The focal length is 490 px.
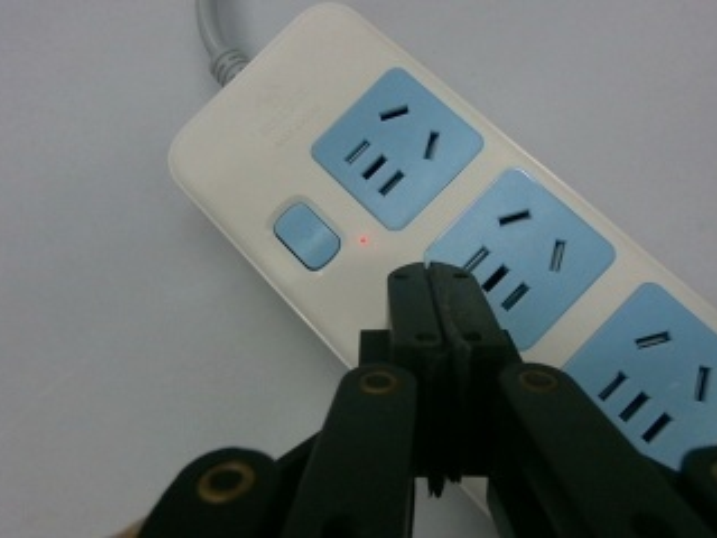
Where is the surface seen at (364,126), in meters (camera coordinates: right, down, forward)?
(0.002, -0.038, 0.130)

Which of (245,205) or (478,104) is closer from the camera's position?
(245,205)

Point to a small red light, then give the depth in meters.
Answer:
[364, 240], 0.124 meters

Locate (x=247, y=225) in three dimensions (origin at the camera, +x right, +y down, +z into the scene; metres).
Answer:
(-0.029, -0.012, 0.131)

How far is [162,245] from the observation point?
168 millimetres

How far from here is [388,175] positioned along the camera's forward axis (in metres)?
0.13

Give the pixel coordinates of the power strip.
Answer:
(496,249)

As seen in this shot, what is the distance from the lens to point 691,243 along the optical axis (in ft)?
0.45

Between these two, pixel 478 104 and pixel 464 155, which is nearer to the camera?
pixel 464 155

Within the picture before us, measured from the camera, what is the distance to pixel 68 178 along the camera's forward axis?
0.589 ft

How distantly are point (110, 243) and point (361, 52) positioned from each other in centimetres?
10.6

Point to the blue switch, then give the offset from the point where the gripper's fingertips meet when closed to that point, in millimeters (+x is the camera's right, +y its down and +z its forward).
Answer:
[310,236], offset (-29, -16, 14)

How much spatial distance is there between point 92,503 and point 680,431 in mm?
166

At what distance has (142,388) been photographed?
159 mm

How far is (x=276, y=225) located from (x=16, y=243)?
0.362 feet

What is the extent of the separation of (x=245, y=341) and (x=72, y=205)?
0.08m

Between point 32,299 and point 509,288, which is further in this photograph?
point 32,299

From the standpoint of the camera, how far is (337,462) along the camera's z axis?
5.5cm

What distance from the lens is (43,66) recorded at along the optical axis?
192 millimetres

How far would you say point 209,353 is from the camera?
157 millimetres
